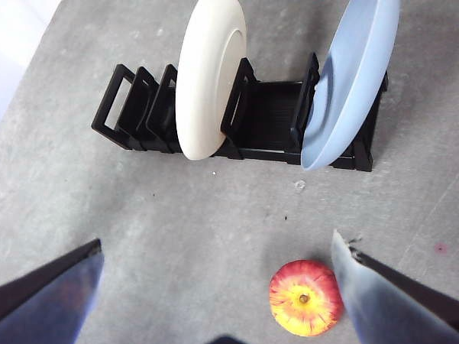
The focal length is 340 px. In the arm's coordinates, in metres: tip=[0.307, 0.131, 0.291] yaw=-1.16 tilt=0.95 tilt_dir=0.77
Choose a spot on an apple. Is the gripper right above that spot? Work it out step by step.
Apple: pixel (304, 299)
Spot straight below the gripper: (325, 318)
Gap right in the picture ~ -0.016 m
Gap up in the picture ~ 0.017 m
Picture right, in the arm's axes = (cos(yaw), sin(yaw)) = (cos(-1.16), sin(-1.16)) = (0.399, -0.917)
Picture up, in the arm's axes = (-sin(yaw), cos(yaw)) = (0.917, 0.399)
Move = gap right * picture right + gap up * picture up = -0.016 * (0.399, -0.917) + 0.017 * (0.917, 0.399) = (0.009, 0.021) m
Target = tip + move = (0.307, 0.131) + (0.009, 0.021) = (0.316, 0.152) m
Length of the move = sqrt(0.009**2 + 0.021**2) = 0.023 m
Lined up (within 0.02 m)? 0.023 >= 0.02, so no
